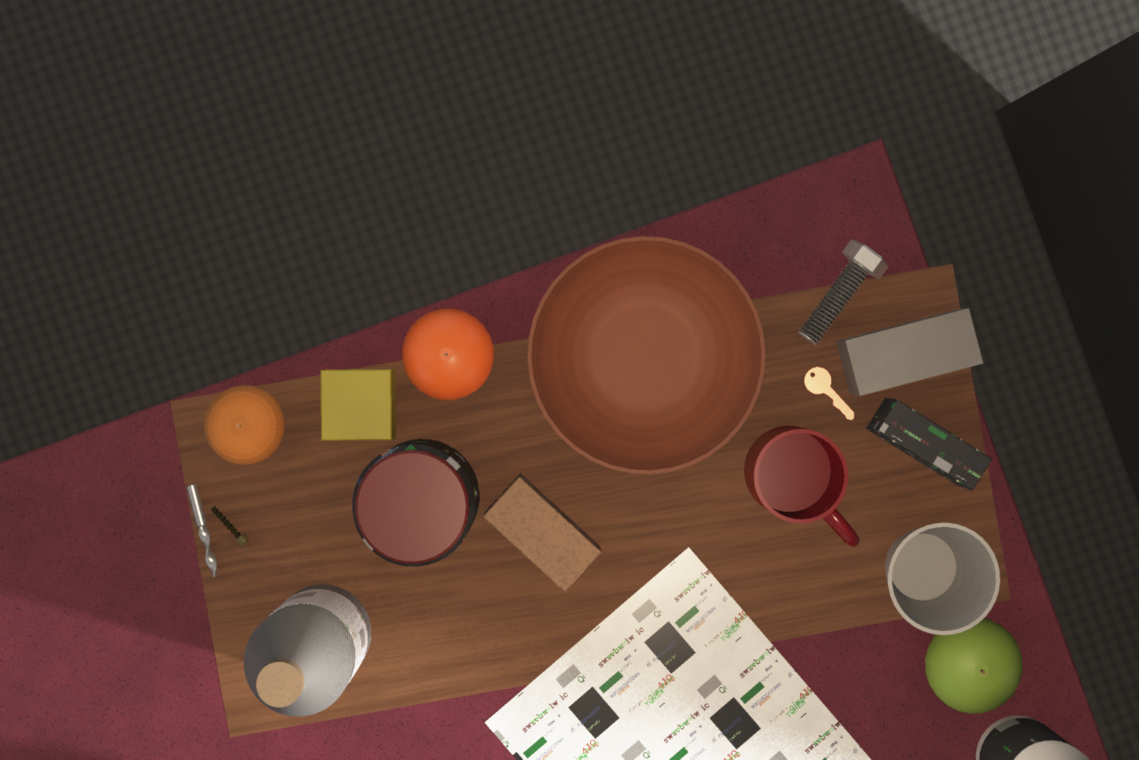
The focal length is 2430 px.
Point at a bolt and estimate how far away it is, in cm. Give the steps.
Position in the image: (843, 288)
Opposite edges: (806, 339), (871, 250)
Apparent span = √((871 − 806)² + (339 − 250)²) = 110 px
True span ≈ 8.5 cm
Distance from the camera = focal length × true span / apparent span = 2430 × 8.5 / 110 = 187.8 cm
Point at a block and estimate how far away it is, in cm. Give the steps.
Position in the image: (909, 351)
Opposite edges: (844, 369), (975, 334)
Apparent span = √((975 − 844)² + (369 − 334)²) = 136 px
True span ≈ 10.2 cm
Distance from the camera = focal length × true span / apparent span = 2430 × 10.2 / 136 = 182.2 cm
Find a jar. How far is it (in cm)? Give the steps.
Position in the image: (416, 502)
Opposite edges: (373, 459), (459, 545)
Apparent span = √((459 − 373)² + (545 − 459)²) = 122 px
True span ≈ 8.8 cm
Distance from the camera = focal length × true span / apparent span = 2430 × 8.8 / 122 = 175.3 cm
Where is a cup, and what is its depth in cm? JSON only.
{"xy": [942, 578], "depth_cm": 189.7}
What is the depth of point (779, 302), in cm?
189.9
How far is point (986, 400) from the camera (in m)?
2.544
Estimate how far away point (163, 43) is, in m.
2.536
